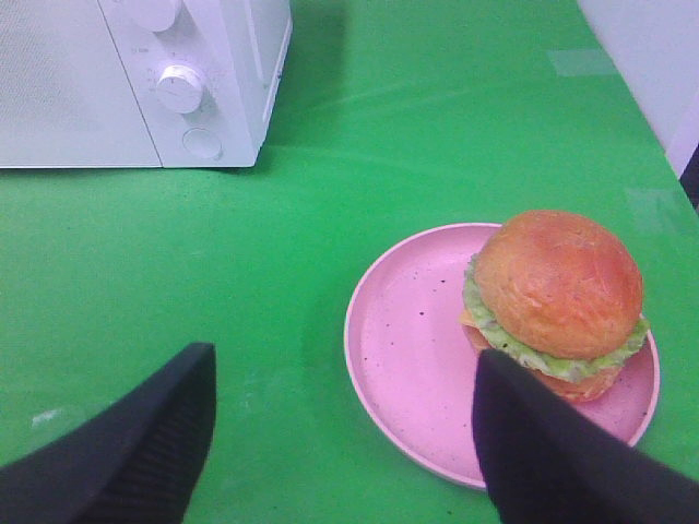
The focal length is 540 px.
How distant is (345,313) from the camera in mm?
434

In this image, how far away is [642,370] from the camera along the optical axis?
37.6 cm

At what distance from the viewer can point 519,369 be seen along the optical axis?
10.6 cm

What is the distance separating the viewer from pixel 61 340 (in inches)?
16.77

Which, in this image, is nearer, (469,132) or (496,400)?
(496,400)

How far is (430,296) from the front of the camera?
17.09 inches

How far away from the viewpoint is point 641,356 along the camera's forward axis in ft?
1.245

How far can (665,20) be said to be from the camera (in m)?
0.551

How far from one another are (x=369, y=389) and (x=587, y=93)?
43.5 centimetres

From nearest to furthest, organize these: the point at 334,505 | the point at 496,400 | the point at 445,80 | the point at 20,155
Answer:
the point at 496,400 < the point at 334,505 < the point at 20,155 < the point at 445,80

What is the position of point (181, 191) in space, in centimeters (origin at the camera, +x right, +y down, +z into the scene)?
(-16.2, -4.9, 52.7)

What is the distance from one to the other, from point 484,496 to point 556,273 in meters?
0.147

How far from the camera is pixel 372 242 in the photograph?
480 mm

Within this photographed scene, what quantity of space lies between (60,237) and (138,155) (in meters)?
0.101

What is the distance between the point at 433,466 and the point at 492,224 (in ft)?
0.643

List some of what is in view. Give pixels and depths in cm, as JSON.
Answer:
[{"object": "burger", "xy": [557, 296], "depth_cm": 32.0}, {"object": "speckled pink plate", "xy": [410, 349], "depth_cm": 40.5}]

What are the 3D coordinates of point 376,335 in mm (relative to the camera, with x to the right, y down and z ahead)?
(20, 70, 411)

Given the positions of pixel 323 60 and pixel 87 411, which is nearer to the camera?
pixel 87 411
